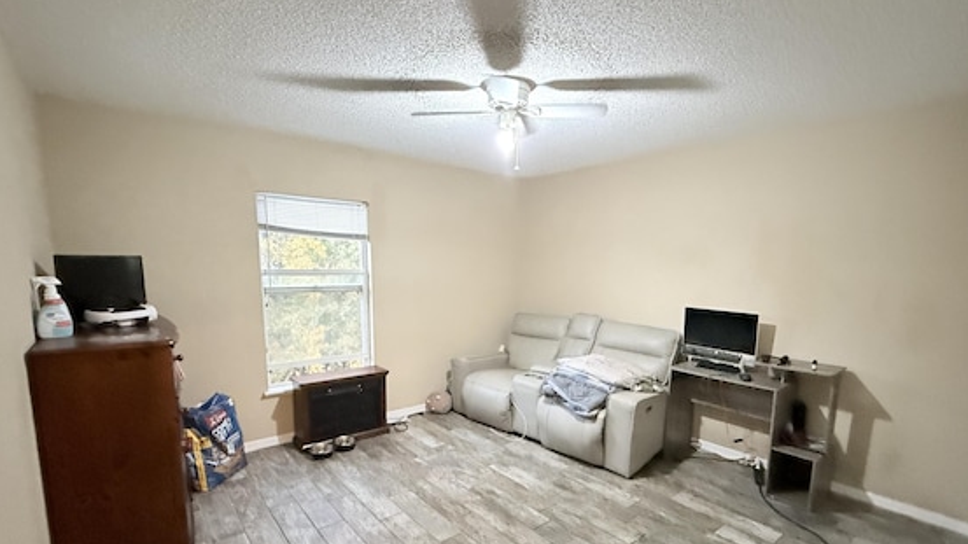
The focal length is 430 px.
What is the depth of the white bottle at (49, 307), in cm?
193.1
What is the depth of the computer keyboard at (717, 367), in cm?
322.9
